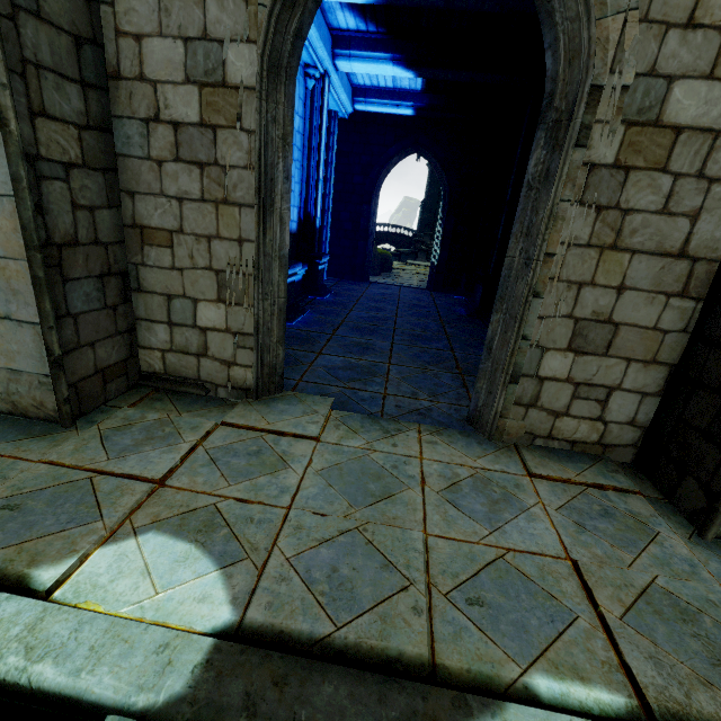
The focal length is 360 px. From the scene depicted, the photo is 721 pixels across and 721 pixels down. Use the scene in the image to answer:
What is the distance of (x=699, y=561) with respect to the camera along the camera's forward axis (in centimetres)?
280

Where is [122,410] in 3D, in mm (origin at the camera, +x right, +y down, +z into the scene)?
(-2517, 530, 3809)

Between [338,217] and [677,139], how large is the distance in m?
12.1

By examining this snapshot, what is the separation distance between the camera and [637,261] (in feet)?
11.0

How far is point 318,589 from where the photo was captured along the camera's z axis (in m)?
2.20

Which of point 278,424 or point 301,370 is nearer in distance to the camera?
point 278,424

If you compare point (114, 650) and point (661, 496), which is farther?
point (661, 496)

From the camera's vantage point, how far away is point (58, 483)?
2.77m

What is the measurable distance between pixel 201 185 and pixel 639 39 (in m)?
3.94

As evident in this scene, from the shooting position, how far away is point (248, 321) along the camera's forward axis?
403 centimetres

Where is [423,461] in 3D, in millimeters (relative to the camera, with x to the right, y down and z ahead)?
(629, 1014, 3627)

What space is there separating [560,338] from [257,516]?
3289 mm

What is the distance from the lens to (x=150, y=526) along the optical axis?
2539mm

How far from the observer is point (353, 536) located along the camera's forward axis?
102 inches

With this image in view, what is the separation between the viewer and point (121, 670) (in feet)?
5.76

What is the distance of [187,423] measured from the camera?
3.73m

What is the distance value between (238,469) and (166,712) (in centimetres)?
170

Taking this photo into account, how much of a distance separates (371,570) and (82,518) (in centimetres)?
202

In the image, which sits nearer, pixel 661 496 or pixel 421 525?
pixel 421 525

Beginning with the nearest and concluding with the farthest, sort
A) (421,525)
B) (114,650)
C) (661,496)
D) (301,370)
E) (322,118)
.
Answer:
(114,650)
(421,525)
(661,496)
(301,370)
(322,118)

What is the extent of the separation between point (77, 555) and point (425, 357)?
5.40m

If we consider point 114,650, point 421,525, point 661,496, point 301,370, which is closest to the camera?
point 114,650

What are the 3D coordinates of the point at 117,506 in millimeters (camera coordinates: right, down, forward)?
(-1774, 1066, 2635)
